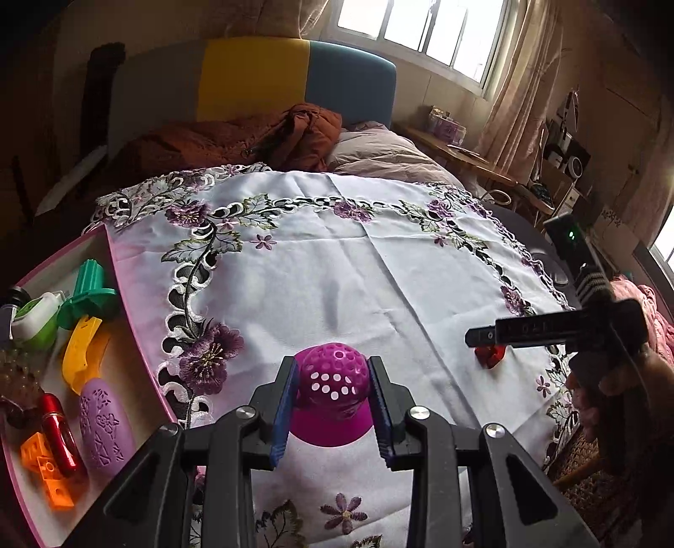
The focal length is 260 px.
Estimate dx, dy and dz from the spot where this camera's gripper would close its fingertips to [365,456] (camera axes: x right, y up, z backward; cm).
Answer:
(2.3, -7.6, -2.1)

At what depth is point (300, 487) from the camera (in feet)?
0.424

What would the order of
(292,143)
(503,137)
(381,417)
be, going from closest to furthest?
(381,417) < (292,143) < (503,137)

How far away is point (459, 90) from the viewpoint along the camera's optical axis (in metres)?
1.052

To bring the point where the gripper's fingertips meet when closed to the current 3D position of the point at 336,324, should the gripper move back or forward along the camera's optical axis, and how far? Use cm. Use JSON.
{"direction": "forward", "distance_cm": 9.5}

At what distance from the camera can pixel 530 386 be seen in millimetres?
215

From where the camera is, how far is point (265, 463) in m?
0.063

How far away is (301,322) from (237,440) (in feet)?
0.515

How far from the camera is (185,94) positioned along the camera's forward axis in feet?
1.896

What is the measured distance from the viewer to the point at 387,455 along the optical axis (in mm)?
67

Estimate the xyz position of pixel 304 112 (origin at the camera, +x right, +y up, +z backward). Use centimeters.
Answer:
(-7.7, 52.9, -61.6)

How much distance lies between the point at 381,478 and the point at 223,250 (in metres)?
0.259

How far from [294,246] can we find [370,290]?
97 mm

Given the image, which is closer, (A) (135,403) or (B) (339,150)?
(A) (135,403)

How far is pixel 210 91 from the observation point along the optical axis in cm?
60.6

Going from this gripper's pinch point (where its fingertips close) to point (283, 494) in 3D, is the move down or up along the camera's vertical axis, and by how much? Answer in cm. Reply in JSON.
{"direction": "down", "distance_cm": 8.9}

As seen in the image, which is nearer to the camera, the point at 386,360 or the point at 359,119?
the point at 386,360

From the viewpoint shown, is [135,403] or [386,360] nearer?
[135,403]

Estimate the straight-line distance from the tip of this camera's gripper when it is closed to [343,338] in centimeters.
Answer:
8.8

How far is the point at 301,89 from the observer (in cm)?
70.3

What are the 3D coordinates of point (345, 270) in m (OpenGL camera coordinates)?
(0.015, 0.026, -0.278)

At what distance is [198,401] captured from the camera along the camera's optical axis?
0.158 m

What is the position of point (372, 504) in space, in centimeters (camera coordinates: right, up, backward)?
(2.7, -13.7, -12.7)

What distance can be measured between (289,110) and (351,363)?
0.820m

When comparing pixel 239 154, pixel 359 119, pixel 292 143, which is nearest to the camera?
pixel 239 154

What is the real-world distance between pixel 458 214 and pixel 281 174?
14.08 inches

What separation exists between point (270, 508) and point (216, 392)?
90 mm
